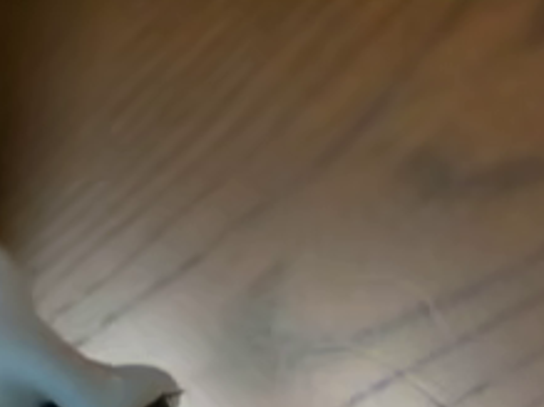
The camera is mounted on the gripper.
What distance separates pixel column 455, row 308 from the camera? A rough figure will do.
around 28 cm

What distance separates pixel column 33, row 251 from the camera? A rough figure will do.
around 24 cm

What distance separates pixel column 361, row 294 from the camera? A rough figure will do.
around 27 cm

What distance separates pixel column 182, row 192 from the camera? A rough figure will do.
around 25 cm

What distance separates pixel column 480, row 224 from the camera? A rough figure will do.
around 27 cm

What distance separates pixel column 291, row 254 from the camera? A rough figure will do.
around 26 cm

